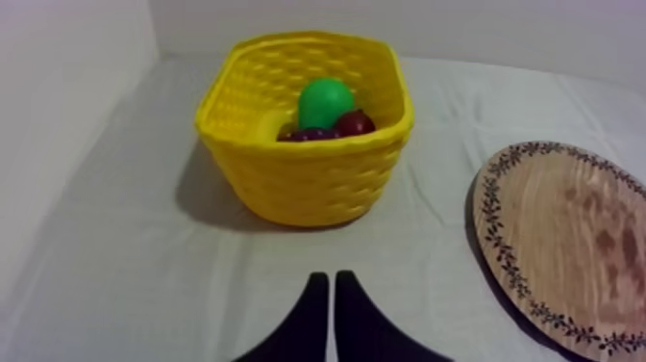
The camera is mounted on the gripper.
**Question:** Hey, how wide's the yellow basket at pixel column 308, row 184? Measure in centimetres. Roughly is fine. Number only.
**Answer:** 17

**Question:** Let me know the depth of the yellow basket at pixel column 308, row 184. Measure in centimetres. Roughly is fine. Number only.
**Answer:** 29

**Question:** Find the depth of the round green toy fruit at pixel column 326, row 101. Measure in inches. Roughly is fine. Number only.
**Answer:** 16

